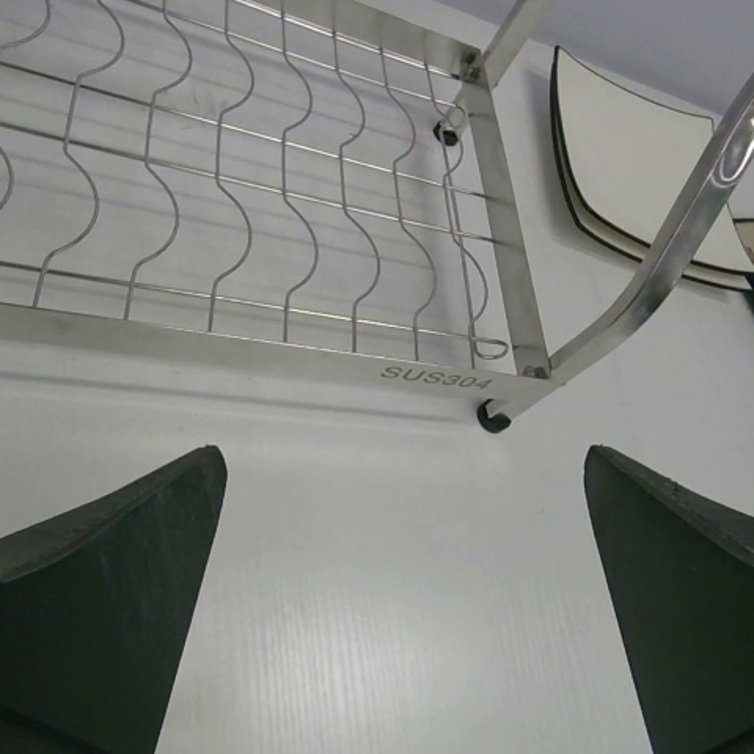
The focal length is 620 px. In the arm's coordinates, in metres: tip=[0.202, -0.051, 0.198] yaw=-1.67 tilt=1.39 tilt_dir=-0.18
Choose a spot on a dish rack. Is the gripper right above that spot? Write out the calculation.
Dish rack: at (264, 184)
Where the gripper would land: (246, 587)
Error right in the image ≈ -0.021 m, ignoring height (the point only appears right of the landing spot because of the viewpoint)
Error up in the image ≈ 0.256 m
Image right, in the arm's axes = (cos(yaw), sin(yaw)) = (cos(-1.67), sin(-1.67)) = (-0.099, -0.995)
Image up, in the arm's axes = (-sin(yaw), cos(yaw)) = (0.995, -0.099)
Move = error right · image right + error up · image up = -0.021 · (-0.099, -0.995) + 0.256 · (0.995, -0.099) = (0.257, -0.004) m
Target = tip + move = (0.202, -0.051) + (0.257, -0.004) = (0.459, -0.055) m
Length of the move = √(0.257² + (-0.004)²) = 0.257 m
Lined up (within 0.02 m)? 0.257 ≥ 0.02, so no
